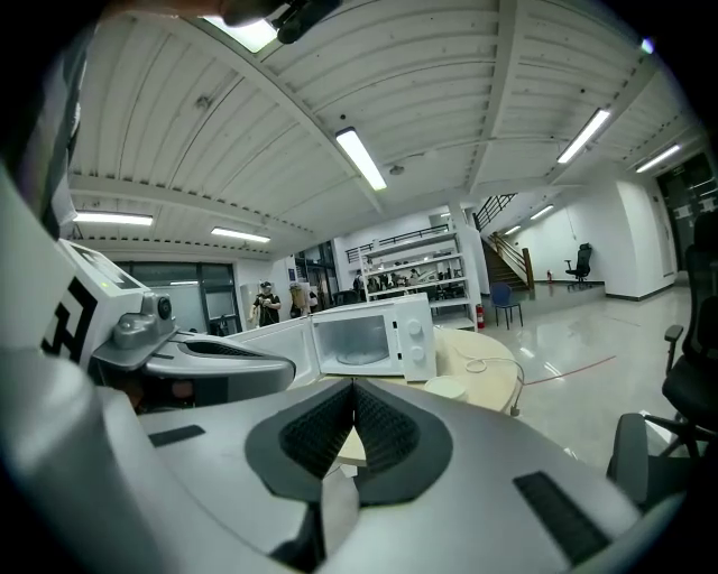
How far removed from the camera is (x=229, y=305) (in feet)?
13.318

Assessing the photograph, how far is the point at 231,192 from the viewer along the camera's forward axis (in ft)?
6.564

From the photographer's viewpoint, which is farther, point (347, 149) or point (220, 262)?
point (220, 262)

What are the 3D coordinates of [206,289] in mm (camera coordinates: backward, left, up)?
(-3518, 3777, 150)

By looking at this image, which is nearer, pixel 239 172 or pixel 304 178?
pixel 239 172

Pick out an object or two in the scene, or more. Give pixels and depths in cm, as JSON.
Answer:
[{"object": "bowl", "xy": [445, 386], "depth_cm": 36.7}]

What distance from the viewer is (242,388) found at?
0.296 feet

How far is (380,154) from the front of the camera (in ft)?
6.516

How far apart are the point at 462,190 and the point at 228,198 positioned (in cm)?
445.5

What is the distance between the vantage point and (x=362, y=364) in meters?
0.595

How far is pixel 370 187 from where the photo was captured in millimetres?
2646

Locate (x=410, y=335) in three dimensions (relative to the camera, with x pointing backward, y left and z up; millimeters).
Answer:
(-469, -157, -116)

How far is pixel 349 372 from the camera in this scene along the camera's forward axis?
1.962ft

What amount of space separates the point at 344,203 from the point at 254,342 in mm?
3460

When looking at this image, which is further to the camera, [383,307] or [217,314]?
[217,314]

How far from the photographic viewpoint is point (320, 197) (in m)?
2.845

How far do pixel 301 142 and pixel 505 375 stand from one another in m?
2.591

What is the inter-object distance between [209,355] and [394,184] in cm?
352.5
